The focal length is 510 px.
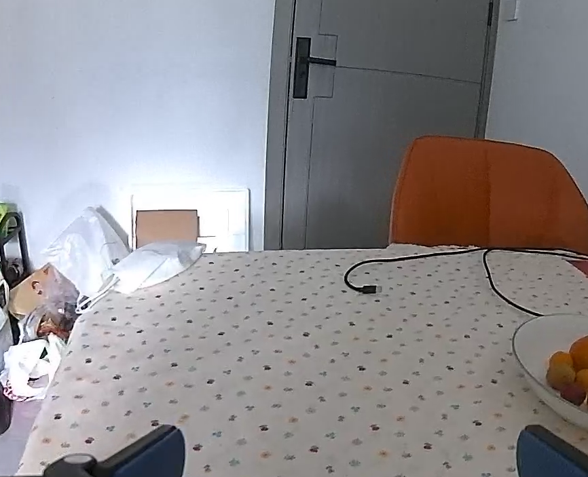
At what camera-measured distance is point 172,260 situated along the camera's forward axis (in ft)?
2.114

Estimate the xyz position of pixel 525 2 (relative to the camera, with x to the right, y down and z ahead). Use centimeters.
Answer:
(82.5, -92.2, 161.0)

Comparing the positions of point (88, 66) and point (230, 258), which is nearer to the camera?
point (230, 258)

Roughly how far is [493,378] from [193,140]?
1615 millimetres

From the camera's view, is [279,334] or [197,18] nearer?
[279,334]

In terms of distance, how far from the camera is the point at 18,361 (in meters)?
1.415

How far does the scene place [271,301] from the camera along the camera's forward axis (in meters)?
0.592

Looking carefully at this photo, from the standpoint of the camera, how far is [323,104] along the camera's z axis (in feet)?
6.142

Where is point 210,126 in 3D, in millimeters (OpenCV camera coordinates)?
(-316, -424, 1859)

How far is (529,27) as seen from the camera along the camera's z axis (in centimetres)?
160.0

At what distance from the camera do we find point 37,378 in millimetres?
1433

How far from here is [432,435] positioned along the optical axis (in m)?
0.368

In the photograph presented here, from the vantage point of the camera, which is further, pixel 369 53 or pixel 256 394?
pixel 369 53

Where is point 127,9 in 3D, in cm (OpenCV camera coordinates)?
(-62.7, -86.0, 166.8)

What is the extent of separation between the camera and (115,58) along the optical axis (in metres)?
1.719

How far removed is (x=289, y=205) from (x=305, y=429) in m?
1.624

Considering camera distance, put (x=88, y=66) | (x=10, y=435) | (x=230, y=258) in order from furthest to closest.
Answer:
(x=88, y=66) → (x=10, y=435) → (x=230, y=258)

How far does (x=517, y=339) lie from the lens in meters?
0.443

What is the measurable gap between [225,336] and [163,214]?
4.754 ft

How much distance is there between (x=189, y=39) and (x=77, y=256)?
871 mm

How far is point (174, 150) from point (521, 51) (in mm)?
1346

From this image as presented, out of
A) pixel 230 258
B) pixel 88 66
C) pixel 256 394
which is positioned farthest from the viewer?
pixel 88 66

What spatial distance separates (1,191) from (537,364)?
6.545 feet
